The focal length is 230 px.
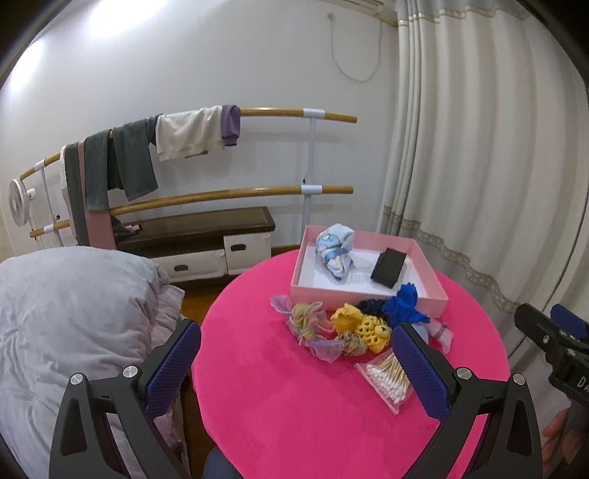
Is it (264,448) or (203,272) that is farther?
(203,272)

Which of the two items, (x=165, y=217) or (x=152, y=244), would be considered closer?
(x=152, y=244)

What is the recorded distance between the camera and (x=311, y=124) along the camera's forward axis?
3.867 feet

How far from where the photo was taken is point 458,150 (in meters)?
0.969

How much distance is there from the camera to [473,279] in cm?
101.3

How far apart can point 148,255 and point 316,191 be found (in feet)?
3.684

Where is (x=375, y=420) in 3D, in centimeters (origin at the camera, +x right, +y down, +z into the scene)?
(10.3, 20.8, 22.6)

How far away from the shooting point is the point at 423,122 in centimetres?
109.7

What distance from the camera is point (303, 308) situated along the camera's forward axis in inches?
13.93

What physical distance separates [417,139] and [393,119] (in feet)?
1.604

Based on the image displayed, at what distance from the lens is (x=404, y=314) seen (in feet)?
1.098

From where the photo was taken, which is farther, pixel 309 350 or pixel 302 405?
pixel 309 350

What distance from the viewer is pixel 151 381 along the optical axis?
0.061 m

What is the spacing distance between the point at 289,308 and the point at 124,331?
358 millimetres

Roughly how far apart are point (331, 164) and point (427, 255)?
0.969m

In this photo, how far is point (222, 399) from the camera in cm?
24.7

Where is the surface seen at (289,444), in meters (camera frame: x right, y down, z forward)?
(-0.005, 0.217, 0.202)

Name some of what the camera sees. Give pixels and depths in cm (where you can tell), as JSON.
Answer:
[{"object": "black case", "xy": [388, 266], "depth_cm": 46.5}, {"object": "grey pillow", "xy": [74, 313]}, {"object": "pink box", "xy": [430, 279], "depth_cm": 41.4}, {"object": "round pink table", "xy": [294, 397], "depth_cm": 26.0}, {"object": "low bench", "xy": [198, 228], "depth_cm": 129.8}]
